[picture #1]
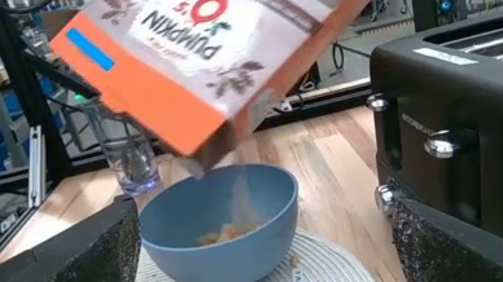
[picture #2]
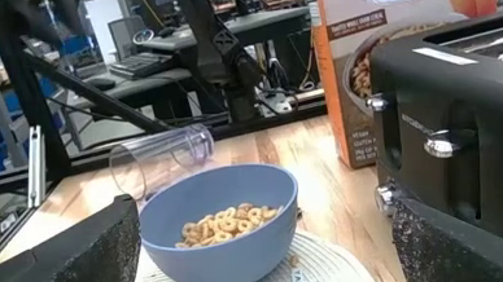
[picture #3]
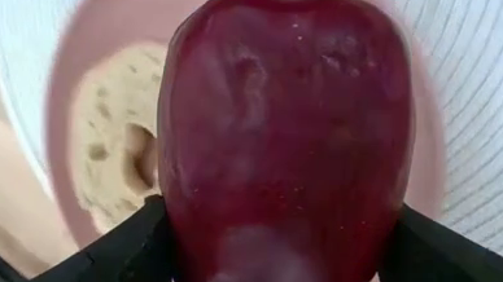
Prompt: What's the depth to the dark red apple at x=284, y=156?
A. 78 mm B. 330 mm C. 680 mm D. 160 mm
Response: A. 78 mm

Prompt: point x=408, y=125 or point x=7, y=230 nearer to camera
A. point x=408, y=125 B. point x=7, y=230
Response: A. point x=408, y=125

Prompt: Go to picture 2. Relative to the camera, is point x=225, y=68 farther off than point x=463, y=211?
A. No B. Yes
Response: B. Yes

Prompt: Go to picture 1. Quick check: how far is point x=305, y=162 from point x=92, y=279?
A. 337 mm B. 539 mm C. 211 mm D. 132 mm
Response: B. 539 mm

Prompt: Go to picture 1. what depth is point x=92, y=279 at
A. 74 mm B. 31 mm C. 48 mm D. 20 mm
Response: A. 74 mm

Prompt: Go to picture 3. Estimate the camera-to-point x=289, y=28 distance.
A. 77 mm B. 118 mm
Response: A. 77 mm

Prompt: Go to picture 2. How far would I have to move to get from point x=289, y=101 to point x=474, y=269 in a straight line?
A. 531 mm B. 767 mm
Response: B. 767 mm

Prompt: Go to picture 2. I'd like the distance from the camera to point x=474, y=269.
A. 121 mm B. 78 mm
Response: B. 78 mm

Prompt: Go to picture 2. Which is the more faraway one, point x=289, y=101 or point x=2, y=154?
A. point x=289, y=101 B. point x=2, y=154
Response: B. point x=2, y=154

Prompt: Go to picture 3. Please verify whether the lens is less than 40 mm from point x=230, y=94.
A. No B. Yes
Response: A. No

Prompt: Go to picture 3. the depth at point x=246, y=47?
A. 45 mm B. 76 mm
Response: B. 76 mm

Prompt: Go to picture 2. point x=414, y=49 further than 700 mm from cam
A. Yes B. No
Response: B. No

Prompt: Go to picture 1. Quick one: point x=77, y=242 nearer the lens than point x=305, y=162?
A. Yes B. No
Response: A. Yes

